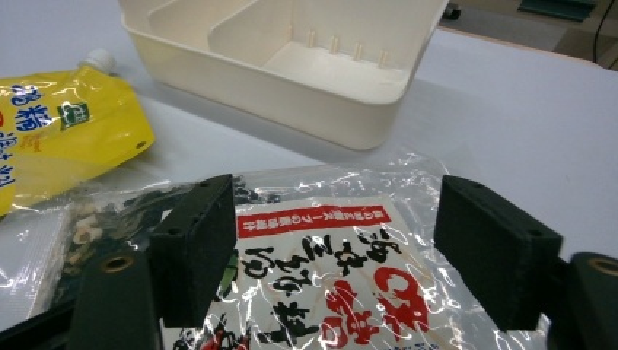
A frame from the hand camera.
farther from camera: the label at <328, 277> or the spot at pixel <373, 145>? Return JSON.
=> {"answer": "spot at pixel <373, 145>"}
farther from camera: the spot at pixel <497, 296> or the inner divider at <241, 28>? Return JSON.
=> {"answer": "inner divider at <241, 28>"}
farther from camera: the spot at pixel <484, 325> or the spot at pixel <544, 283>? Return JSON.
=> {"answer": "spot at pixel <484, 325>"}
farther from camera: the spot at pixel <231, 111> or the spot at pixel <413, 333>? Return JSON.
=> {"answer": "spot at pixel <231, 111>"}
